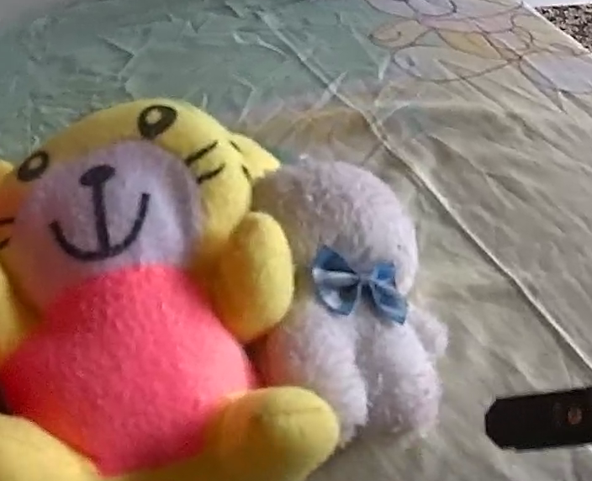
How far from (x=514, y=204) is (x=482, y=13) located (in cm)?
24.7

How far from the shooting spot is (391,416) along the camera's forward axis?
8.40 inches

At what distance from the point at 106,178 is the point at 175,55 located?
280mm

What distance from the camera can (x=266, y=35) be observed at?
0.475m

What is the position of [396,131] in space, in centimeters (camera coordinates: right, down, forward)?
(5.9, -6.7, 37.4)

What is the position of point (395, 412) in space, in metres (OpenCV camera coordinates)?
(0.035, 0.061, 0.214)

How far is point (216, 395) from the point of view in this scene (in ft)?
0.625

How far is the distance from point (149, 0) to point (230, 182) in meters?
0.403

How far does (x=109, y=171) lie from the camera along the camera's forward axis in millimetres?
217

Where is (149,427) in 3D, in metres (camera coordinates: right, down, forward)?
(-0.046, 0.054, 0.180)

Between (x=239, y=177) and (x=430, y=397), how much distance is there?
10.8 centimetres

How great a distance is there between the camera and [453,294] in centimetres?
28.2

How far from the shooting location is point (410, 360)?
0.225 meters

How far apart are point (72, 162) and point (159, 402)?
0.096 meters

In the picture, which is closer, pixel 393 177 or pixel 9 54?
pixel 393 177

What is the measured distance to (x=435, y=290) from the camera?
0.935ft

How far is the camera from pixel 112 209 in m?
0.209

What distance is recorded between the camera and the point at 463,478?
218 mm

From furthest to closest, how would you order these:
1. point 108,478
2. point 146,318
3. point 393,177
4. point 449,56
point 449,56 > point 393,177 > point 146,318 > point 108,478

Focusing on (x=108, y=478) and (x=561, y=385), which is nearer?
(x=108, y=478)

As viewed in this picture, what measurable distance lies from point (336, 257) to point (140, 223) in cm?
7.3

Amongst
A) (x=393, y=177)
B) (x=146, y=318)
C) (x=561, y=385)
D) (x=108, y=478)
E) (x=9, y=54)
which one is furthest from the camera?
(x=9, y=54)
